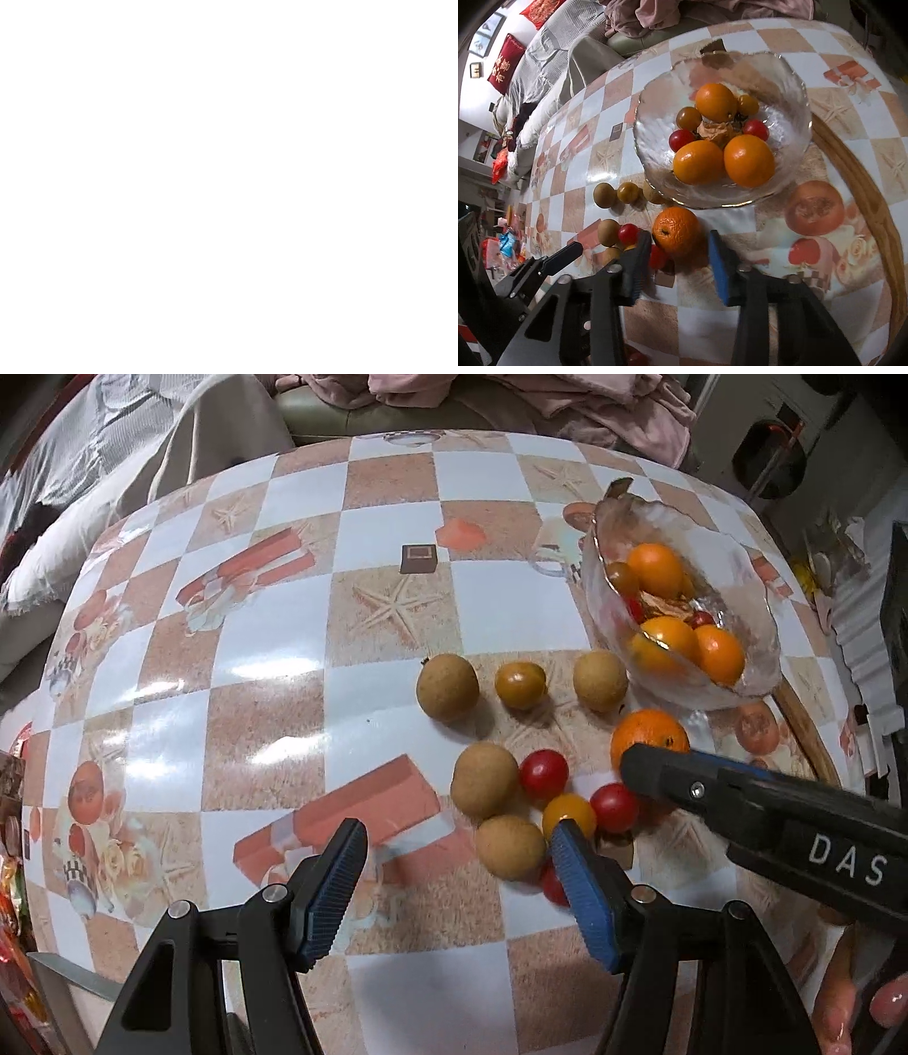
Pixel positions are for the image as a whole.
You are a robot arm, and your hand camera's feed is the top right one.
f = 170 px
<question>How far apart, point to point, are the spot at 792,265 and the spot at 709,303?
A: 2.4 cm B: 7.0 cm C: 4.1 cm D: 12.0 cm</question>
<answer>B: 7.0 cm</answer>
<question>Can you tell how far the small orange at 675,233 is from the camera?
A: 18.9 cm B: 10.9 cm C: 6.3 cm</question>
<answer>B: 10.9 cm</answer>
<question>How much distance lies between the spot at 608,119 and the small orange at 675,233, point to point?
A: 19.8 cm B: 9.1 cm</question>
<answer>A: 19.8 cm</answer>
<question>Guess how far the spot at 554,218 is from the lens.
A: 5.0 cm B: 10.9 cm C: 51.8 cm D: 23.8 cm</question>
<answer>D: 23.8 cm</answer>
<question>In this picture, how far from the camera is the spot at 567,210?
A: 40.6 cm B: 22.0 cm</question>
<answer>B: 22.0 cm</answer>
<question>Has the spot at 608,119 got more than 38 cm of space between it and the camera?
A: Yes B: No</question>
<answer>B: No</answer>
<question>For this image, determine the depth of the spot at 709,303.
A: 7.0 cm B: 11.5 cm</question>
<answer>B: 11.5 cm</answer>
<question>Which one is closer up, the spot at 682,189 or the spot at 530,206?
A: the spot at 682,189 B: the spot at 530,206</question>
<answer>A: the spot at 682,189</answer>
